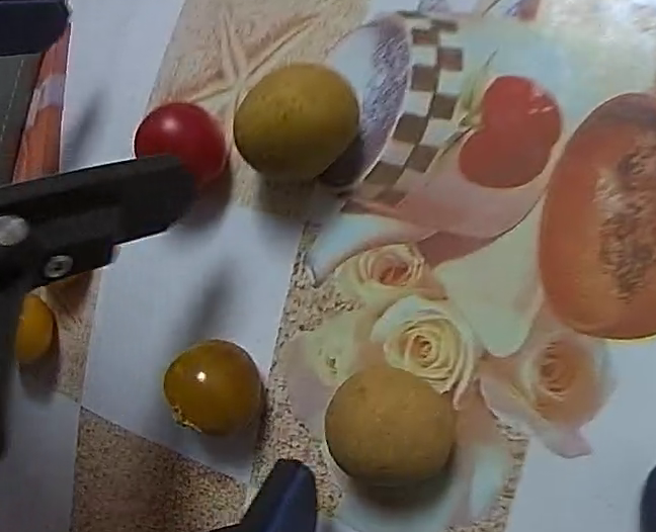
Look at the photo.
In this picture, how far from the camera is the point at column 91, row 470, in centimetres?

17 centimetres

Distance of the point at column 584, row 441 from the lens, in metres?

0.11 metres

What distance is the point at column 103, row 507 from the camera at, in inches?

7 inches

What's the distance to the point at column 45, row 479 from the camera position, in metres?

0.18 metres

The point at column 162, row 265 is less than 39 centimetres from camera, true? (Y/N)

Y

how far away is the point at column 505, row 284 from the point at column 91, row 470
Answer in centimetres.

13 centimetres

